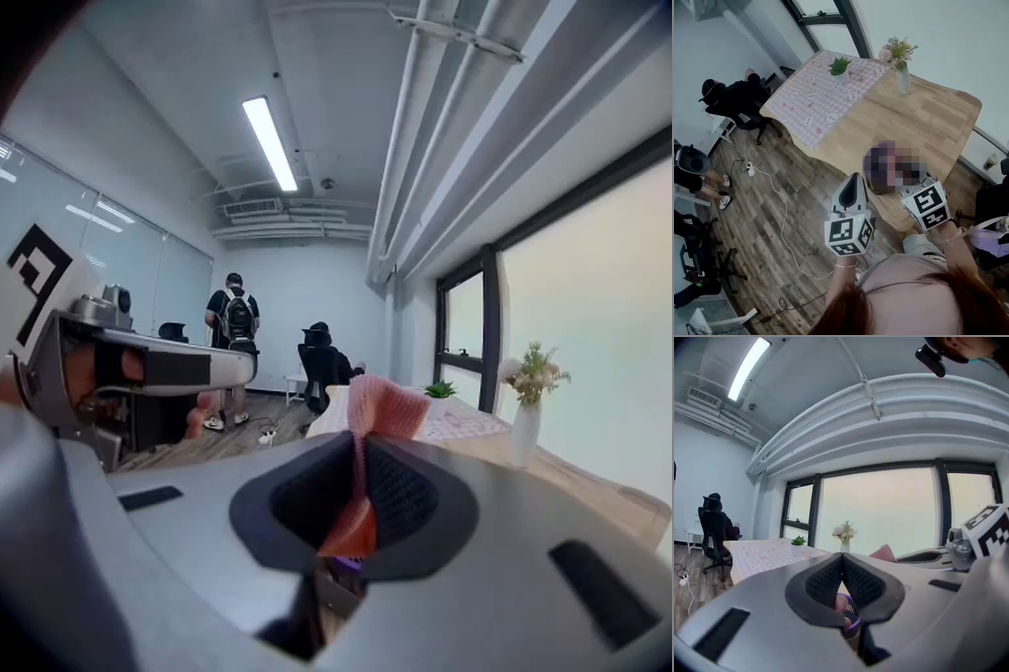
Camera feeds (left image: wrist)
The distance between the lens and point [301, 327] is 3.4m.
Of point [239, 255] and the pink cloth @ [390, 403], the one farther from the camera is point [239, 255].
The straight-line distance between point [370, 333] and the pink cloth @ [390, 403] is 3.1m.
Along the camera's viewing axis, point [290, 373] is 3.4m out.
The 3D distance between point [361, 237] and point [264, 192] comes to 1.8m.
